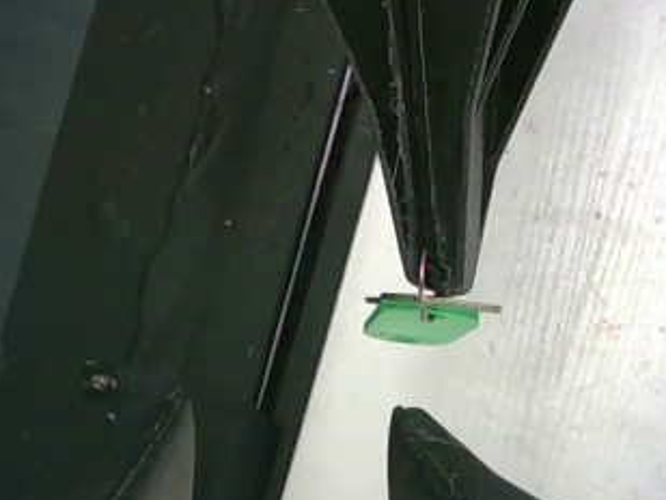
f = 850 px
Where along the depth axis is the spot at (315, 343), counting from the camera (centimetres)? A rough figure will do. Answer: 40 centimetres
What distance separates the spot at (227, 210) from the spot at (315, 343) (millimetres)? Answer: 78 millimetres
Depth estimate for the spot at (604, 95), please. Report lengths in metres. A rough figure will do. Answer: 0.41 metres
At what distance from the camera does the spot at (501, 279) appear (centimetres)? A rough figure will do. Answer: 40 centimetres
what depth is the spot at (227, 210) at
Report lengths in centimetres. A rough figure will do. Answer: 42 centimetres
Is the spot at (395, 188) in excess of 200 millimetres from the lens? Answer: Nope
